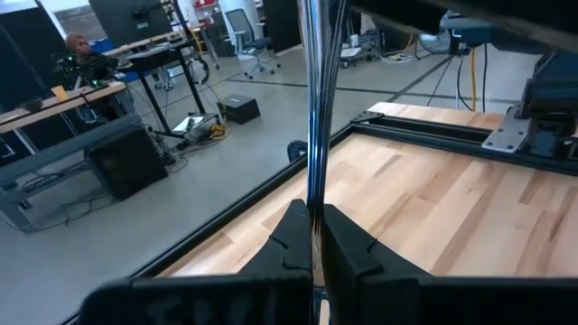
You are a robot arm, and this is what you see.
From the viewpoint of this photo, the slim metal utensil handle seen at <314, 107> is 9 cm away.
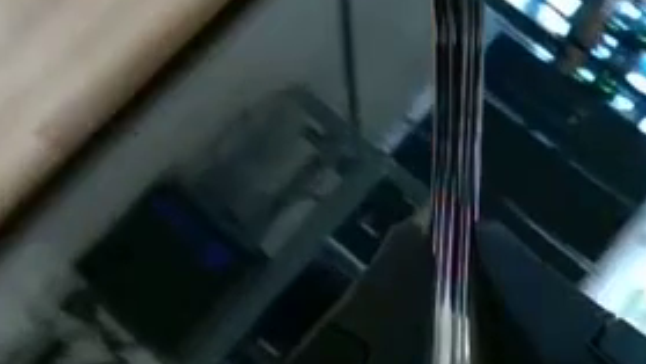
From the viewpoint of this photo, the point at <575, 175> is 404 cm away.
